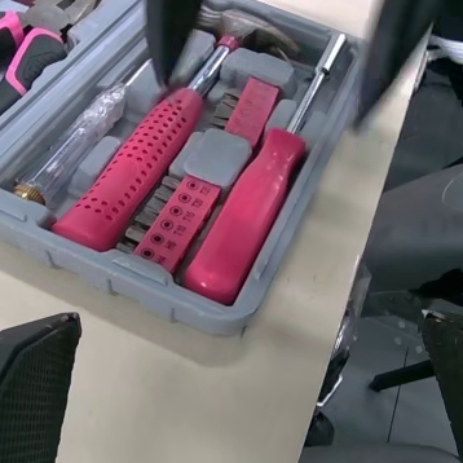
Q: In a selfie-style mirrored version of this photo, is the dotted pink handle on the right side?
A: yes
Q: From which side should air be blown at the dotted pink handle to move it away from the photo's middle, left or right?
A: right
